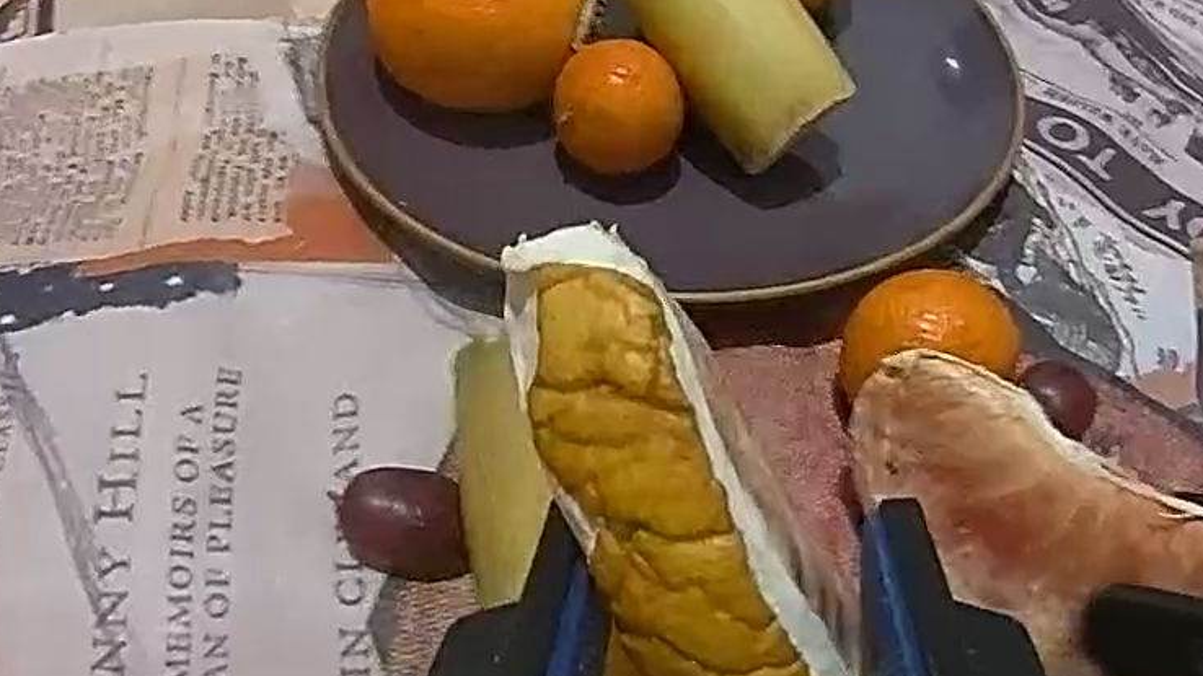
[request] Does `assert z(the small mandarin at 620,105) >= z(the rind-on pomelo wedge at 698,533)` pass, with z the distance along the camera's optical axis?
[reply] yes
[request] If the dark plate at 910,142 gets towed away from the middle of the image, which side goes last, left or right?
[reply] left
[request] Subtracting the camera distance of the rind-on pomelo wedge at 698,533 from that of the small mandarin at 620,105, is the result positive or negative?
[reply] positive
[request] Drag the dark plate at 910,142 horizontally toward the nearest side edge of the frame. Which of its sides is at the back, left or right?
[reply] left
